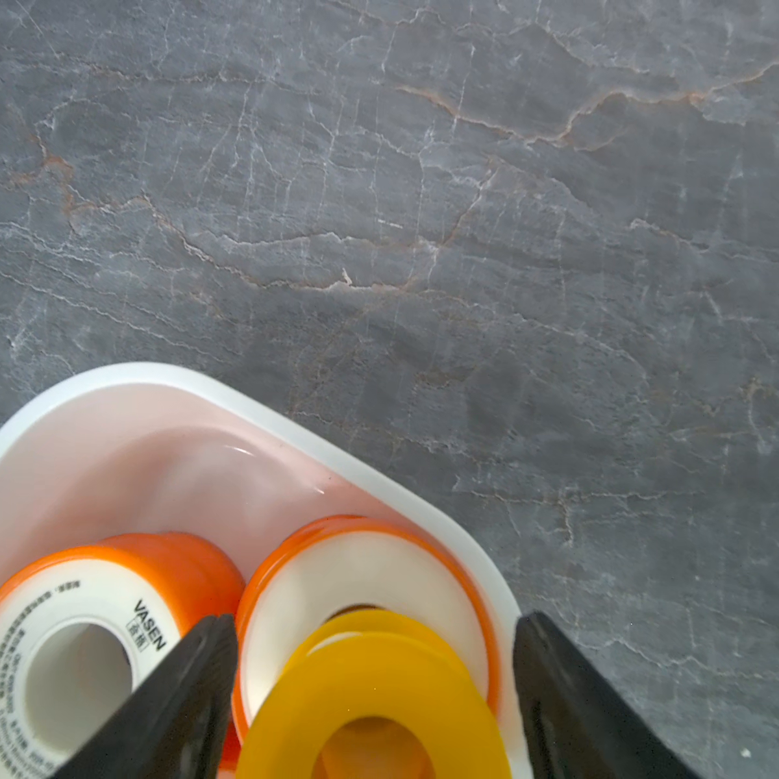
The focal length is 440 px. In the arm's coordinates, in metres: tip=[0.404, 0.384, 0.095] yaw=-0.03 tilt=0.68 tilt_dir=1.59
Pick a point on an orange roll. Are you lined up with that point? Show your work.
Orange roll: at (356, 559)
Spot straight below the gripper: (376, 635)
Error right in the image ≈ -0.007 m
Error up in the image ≈ 0.012 m
Image right, in the arm's axes = (cos(yaw), sin(yaw)) = (cos(-0.03), sin(-0.03)) = (1.000, -0.030)
Image up, in the arm's axes = (-sin(yaw), cos(yaw)) = (0.030, 1.000)
Move = error right × image right + error up × image up = -0.007 × (1.000, -0.030) + 0.012 × (0.030, 1.000) = (-0.007, 0.012) m
New position = tip + move = (0.404, 0.384) + (-0.007, 0.012) = (0.397, 0.396) m
Length of the move = √((-0.007)² + 0.012²) = 0.014 m
Lined up (within 0.02 m)? 0.014 < 0.02, so yes
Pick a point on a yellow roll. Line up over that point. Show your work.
Yellow roll: at (370, 700)
Spot straight below the gripper: (376, 635)
Error right in the image ≈ -0.002 m
Error up in the image ≈ -0.011 m
Image right, in the arm's axes = (cos(yaw), sin(yaw)) = (cos(-0.03), sin(-0.03)) = (1.000, -0.030)
Image up, in the arm's axes = (-sin(yaw), cos(yaw)) = (0.030, 1.000)
Move = error right × image right + error up × image up = -0.002 × (1.000, -0.030) + (-0.011) × (0.030, 1.000) = (-0.002, -0.011) m
New position = tip + move = (0.404, 0.384) + (-0.002, -0.011) = (0.402, 0.373) m
Length of the move = √((-0.002)² + (-0.011)²) = 0.011 m
Lined up before the move (within 0.02 m)? 0.011 < 0.02, so yes
